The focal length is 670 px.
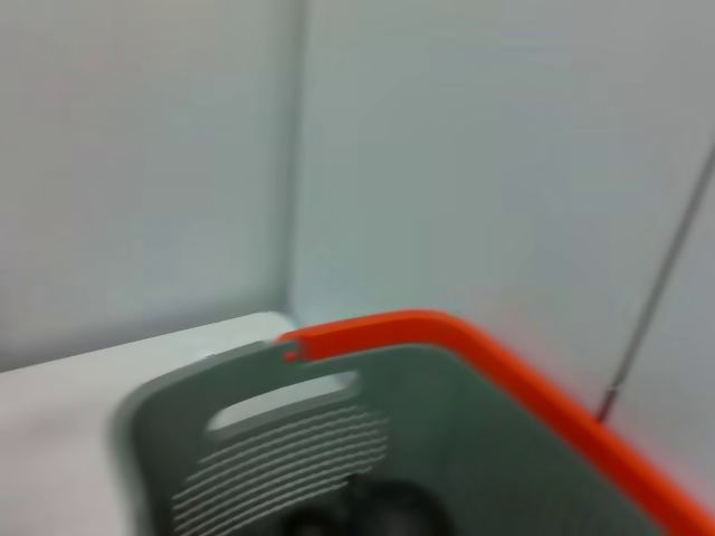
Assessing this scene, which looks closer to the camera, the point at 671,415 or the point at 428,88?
the point at 671,415

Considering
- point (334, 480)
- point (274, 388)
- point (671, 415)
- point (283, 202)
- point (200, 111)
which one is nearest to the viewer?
point (671, 415)

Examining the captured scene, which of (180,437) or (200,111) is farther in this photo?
(200,111)

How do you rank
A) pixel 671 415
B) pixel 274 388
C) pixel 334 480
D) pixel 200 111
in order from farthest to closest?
pixel 200 111 > pixel 334 480 > pixel 274 388 > pixel 671 415

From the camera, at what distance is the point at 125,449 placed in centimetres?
34.3

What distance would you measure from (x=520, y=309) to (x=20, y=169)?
416mm

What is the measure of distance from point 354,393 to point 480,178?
0.581 ft

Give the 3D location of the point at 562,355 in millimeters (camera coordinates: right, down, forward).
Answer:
(125, 53, 428)

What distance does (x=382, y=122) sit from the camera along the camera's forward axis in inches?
20.72

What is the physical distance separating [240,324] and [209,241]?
0.349 feet

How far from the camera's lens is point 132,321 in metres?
0.70

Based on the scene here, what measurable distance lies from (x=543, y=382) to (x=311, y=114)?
32.7 cm

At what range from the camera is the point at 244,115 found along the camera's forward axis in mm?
620

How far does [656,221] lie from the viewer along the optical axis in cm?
35.3

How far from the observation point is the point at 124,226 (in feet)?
2.08

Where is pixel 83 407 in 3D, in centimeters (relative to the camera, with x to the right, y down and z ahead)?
(-25.3, 12.2, 61.6)

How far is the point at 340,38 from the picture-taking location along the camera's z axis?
0.55 metres

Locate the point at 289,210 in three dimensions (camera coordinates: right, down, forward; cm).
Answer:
(-7.7, -6.3, 70.2)

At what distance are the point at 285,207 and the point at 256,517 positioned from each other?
1.047 feet

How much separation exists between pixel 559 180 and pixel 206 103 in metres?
0.34

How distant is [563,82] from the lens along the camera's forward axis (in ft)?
1.25

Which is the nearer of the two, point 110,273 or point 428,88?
point 428,88

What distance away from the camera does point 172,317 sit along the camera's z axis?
0.72m
